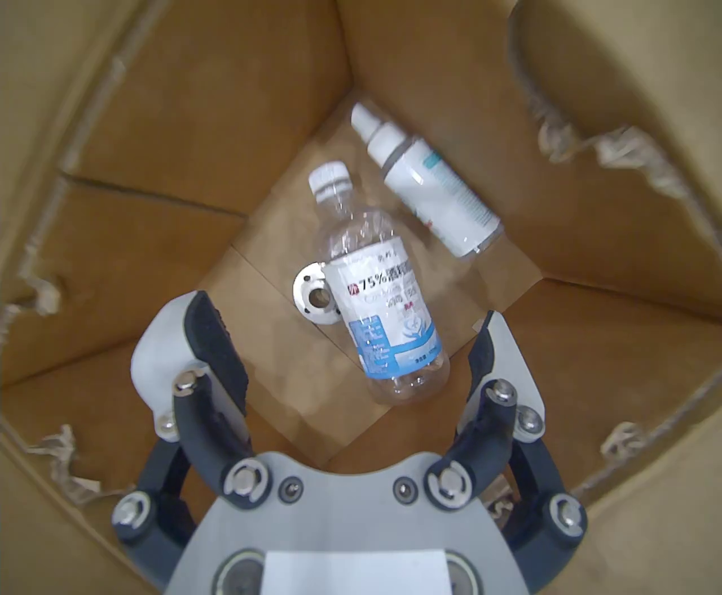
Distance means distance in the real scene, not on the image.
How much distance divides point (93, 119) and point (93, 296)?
10.9 centimetres

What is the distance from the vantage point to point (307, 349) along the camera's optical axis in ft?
0.86

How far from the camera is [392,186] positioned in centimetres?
19.3

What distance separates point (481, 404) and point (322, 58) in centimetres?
21.3

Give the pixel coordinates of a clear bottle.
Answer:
(383, 322)

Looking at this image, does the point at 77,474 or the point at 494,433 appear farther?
the point at 77,474

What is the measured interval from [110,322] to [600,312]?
32.0 cm

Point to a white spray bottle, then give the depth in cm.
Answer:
(434, 191), 18.5 cm

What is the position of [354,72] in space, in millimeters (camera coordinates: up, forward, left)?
(175, 200, -4)

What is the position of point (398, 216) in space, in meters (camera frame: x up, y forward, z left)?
(0.071, 0.228, -0.041)

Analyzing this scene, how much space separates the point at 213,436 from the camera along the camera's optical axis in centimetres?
6.8

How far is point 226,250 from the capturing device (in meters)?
0.25

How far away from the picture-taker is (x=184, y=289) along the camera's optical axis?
0.24 meters

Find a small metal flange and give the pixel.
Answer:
[311, 293]

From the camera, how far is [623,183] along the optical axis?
0.296ft

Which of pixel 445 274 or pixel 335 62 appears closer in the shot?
pixel 335 62

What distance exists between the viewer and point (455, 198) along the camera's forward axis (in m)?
0.18

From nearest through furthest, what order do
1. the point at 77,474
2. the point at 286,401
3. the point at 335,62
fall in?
the point at 77,474
the point at 335,62
the point at 286,401

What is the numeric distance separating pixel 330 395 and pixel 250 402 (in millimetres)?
86

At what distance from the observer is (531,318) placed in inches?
7.67
